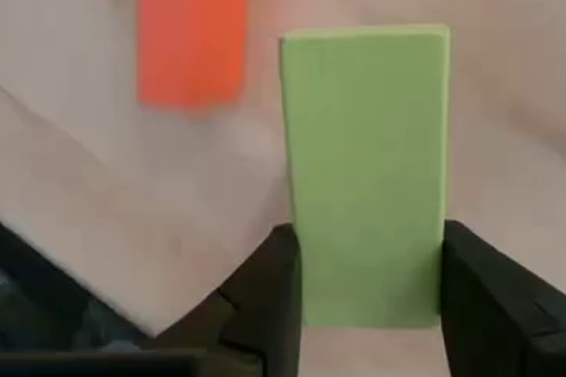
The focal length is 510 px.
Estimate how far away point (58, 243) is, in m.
0.190
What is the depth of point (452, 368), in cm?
9.0
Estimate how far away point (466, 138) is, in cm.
13.4
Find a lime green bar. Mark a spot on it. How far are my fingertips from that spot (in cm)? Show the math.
Where the fingertips would meet: at (366, 245), depth ≈ 10.9 cm
Lime green bar: at (363, 74), depth ≈ 8.5 cm
Forward = object depth − fingertip depth = 8.5 − 10.9 = -2.4 cm
Right of the fingertips ≈ -0.3 cm
Down from the fingertips ≈ -3.3 cm
Total distance = √(forward² + right² + down²) = √((-2.4)² + (-0.3)² + (-3.3)²) = 4.1 cm
